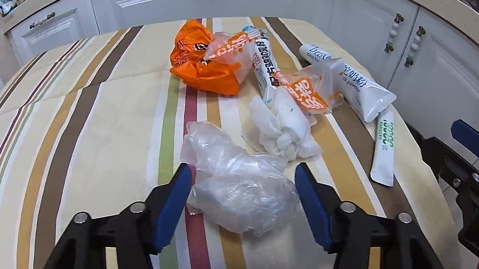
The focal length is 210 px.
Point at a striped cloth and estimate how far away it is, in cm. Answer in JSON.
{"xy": [85, 129], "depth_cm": 16.6}
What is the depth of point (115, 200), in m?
0.121
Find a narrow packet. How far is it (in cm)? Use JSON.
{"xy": [365, 95], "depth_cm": 17.9}
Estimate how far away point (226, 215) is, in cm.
10.3
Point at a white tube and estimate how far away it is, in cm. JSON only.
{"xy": [381, 172], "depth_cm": 13.9}
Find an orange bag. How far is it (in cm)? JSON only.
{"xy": [218, 71], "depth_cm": 18.2}
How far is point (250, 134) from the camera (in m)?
0.171
